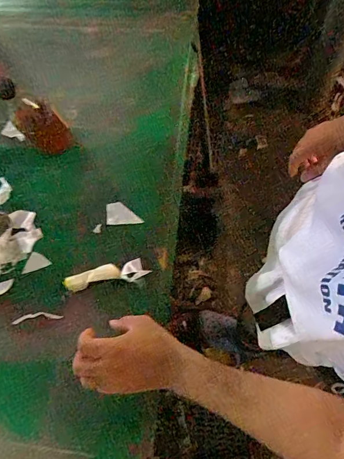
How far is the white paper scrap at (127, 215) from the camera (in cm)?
66.1
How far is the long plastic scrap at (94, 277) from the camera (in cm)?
63.5
